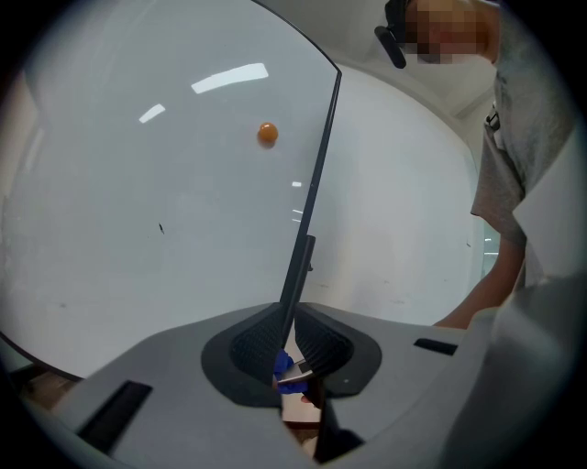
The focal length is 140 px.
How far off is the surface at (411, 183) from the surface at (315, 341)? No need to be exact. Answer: 0.85 m or so.
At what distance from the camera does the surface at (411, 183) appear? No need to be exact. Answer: 0.57 m.
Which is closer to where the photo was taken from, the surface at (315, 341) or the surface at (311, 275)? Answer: That's the surface at (315, 341).
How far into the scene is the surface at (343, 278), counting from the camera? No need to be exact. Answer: Estimated at 0.53 m.
